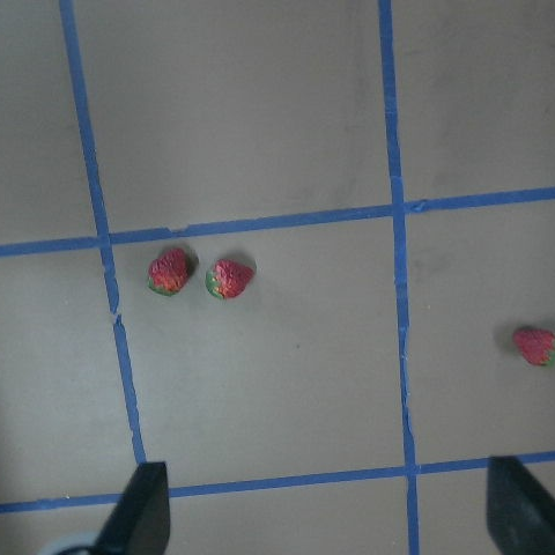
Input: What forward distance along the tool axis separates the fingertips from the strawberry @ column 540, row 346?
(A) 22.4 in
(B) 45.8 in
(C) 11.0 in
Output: (C)
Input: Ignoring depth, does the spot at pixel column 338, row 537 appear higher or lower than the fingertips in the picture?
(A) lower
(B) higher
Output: (A)
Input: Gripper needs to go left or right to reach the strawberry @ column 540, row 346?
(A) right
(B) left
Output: (A)
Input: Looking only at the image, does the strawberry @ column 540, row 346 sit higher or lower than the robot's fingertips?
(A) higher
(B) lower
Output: (A)
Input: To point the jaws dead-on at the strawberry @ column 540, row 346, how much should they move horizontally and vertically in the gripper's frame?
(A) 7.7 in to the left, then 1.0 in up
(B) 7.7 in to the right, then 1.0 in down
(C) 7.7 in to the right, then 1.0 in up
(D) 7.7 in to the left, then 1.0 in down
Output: (B)
